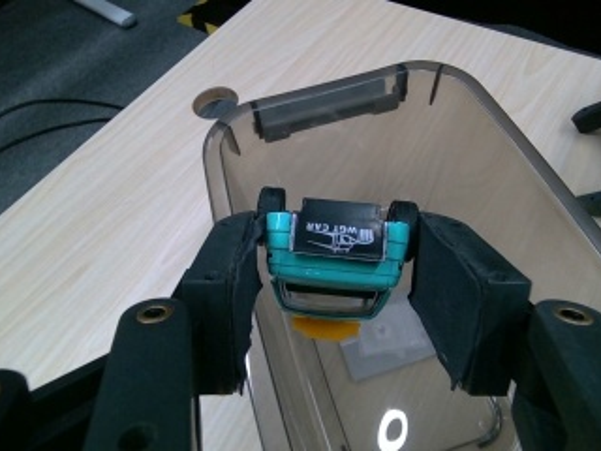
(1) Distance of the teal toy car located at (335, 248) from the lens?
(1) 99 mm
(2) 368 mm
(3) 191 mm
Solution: 1
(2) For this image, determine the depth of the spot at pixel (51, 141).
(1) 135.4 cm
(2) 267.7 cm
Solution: 1
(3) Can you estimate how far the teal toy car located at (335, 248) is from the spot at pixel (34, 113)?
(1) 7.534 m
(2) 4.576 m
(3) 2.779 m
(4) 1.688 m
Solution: 4
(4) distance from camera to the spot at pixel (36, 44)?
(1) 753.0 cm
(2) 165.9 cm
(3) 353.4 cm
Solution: 2
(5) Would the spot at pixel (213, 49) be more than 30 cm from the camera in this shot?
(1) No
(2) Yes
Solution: 2
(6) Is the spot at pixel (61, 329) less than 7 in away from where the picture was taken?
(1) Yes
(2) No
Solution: 2
